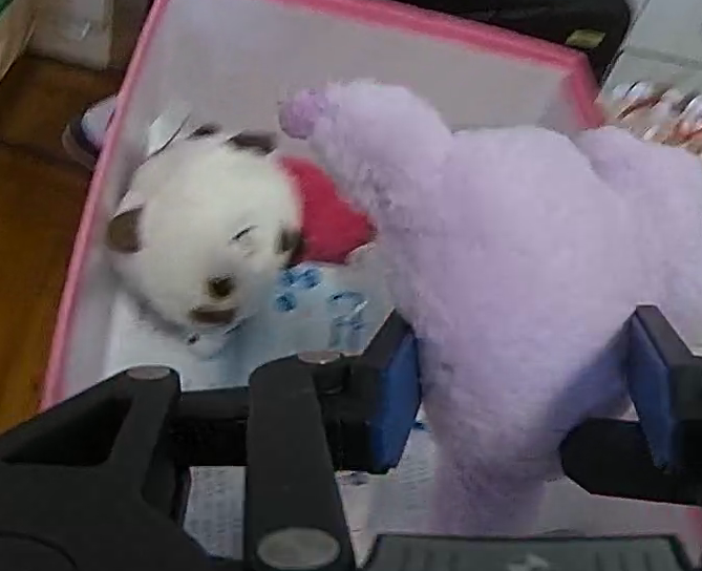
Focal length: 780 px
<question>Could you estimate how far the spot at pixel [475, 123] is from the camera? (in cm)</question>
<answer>~39.1 centimeters</answer>
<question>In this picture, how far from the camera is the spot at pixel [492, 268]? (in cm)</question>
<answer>~13.7 centimeters</answer>
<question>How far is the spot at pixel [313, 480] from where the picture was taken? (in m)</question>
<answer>~0.079 meters</answer>
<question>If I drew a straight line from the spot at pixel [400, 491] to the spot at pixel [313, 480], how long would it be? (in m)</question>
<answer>~0.251 meters</answer>
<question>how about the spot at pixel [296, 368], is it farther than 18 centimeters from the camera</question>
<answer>No</answer>
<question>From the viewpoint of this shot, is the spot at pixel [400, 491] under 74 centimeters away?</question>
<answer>Yes</answer>
